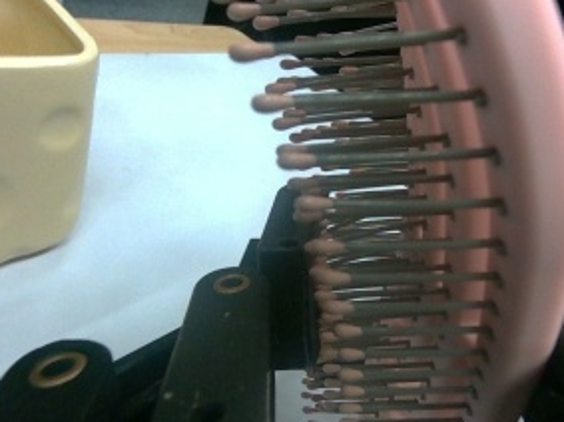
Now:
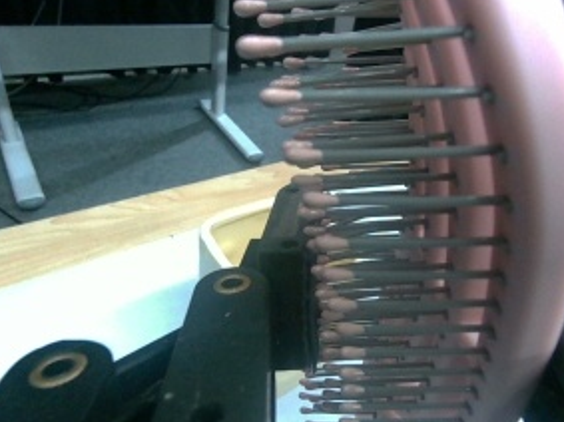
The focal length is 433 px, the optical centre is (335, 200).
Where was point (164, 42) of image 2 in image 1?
out of view
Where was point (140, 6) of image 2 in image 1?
out of view
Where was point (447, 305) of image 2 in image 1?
on the gripper
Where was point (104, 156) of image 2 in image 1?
out of view
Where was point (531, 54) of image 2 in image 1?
moved
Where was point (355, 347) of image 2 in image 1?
moved
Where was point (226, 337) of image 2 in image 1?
on the gripper
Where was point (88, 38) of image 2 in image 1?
out of view
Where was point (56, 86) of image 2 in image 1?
out of view
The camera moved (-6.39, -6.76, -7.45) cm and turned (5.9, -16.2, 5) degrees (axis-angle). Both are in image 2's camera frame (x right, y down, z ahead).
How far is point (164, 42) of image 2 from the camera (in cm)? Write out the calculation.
In image 1: out of view, so can't triangulate
Estimated depth ≈ 159.1 cm
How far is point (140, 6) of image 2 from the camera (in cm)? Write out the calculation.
In image 1: out of view, so can't triangulate
Estimated depth ≈ 157.5 cm
